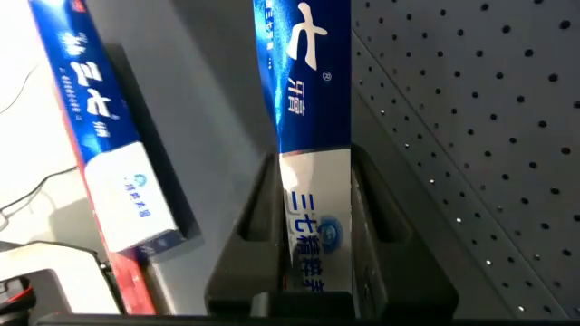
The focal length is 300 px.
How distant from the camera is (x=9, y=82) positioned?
121.2 cm

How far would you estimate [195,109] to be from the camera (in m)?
0.312

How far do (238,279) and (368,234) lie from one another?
0.037 meters

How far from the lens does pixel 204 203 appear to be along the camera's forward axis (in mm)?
272

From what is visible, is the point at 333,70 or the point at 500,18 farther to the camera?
the point at 500,18

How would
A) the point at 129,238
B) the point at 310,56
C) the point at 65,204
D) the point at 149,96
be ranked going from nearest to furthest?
the point at 310,56
the point at 129,238
the point at 149,96
the point at 65,204

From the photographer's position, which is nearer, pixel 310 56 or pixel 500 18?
pixel 310 56

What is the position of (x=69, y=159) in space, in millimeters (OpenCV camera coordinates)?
(-855, -5, 1130)

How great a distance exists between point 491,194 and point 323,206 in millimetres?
298

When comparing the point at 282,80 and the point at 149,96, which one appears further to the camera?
the point at 149,96

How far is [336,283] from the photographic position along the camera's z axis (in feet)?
0.332

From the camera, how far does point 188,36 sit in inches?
13.74

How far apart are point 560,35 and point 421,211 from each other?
21.1 centimetres

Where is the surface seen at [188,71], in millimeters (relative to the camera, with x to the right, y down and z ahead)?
(-112, -101, 329)

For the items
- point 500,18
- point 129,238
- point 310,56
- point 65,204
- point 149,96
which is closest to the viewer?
point 310,56

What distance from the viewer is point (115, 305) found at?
0.815 meters

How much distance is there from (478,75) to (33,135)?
1477mm

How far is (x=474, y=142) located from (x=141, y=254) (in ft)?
1.081

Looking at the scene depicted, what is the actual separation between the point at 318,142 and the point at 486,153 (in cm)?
28.5

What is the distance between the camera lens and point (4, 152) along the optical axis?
1.106 m

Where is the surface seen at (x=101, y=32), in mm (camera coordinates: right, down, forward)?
(-204, -141, 317)

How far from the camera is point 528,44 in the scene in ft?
0.752

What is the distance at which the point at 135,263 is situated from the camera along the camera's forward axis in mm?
235
